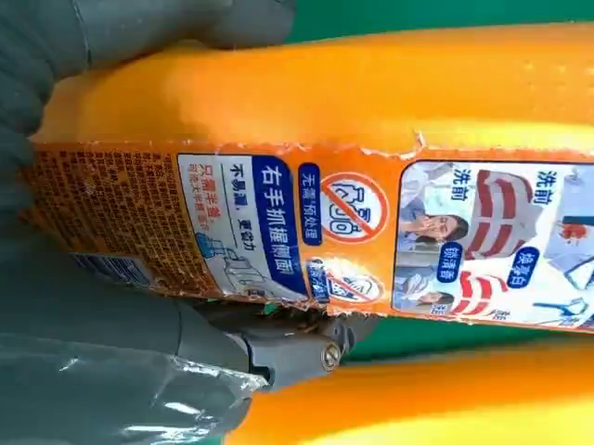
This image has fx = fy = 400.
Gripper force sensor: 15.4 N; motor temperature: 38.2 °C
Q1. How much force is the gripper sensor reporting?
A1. 15.4 N

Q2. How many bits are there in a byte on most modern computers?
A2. Eight bits

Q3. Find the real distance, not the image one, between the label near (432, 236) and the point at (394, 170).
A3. Close to 19 mm.

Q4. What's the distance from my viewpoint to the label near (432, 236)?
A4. About 91 mm.

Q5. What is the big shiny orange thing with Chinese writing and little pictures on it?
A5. It looks like a plastic bottle of laundry detergent.

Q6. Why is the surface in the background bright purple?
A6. The background surface is actually green, not purple.

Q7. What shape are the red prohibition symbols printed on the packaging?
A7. They are circles with a diagonal bar across them.

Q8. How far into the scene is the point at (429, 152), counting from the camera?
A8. The depth is 82 mm.

